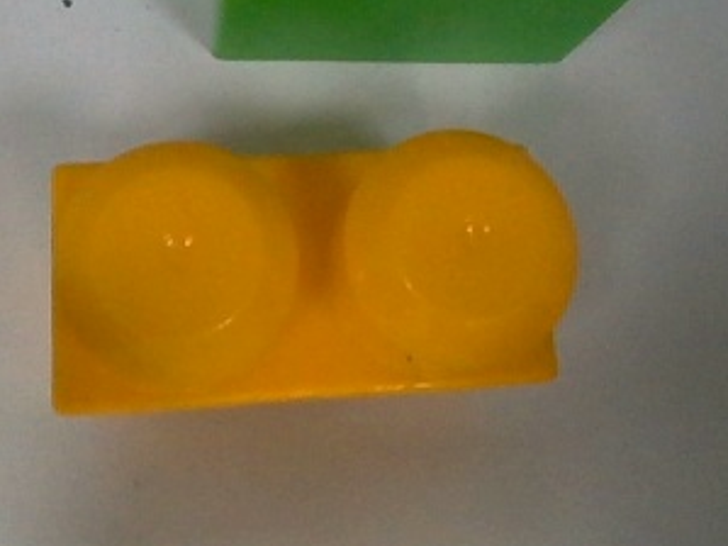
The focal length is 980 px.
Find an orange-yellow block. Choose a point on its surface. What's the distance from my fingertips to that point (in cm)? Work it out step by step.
Where the fingertips would meet: pixel (367, 305), depth ≈ 10.2 cm
Orange-yellow block: pixel (225, 279), depth ≈ 9.8 cm
Ahead = object depth - fingertip depth = 9.8 - 10.2 = -0.4 cm
Right of the fingertips ≈ -1.5 cm
Down from the fingertips ≈ -0.3 cm
Straight-line distance = √(ahead² + right² + down²) = √((-0.4)² + (-1.5)² + (-0.3)²) = 1.6 cm
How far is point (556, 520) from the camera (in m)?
0.149
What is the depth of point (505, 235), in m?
0.102
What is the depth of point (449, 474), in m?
0.149
